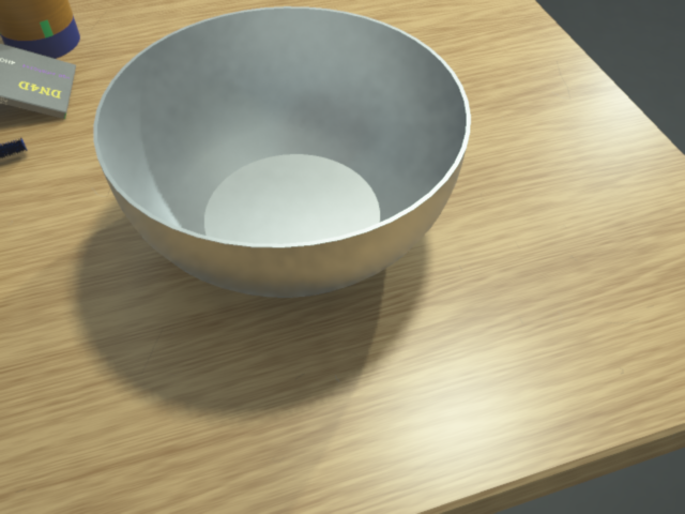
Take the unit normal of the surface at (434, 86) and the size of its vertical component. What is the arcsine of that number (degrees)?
5
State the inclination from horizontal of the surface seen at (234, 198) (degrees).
0
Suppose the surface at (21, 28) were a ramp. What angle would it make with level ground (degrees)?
90
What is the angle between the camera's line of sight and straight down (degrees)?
39
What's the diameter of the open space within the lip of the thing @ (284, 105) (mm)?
149
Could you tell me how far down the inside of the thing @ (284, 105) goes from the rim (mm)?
65
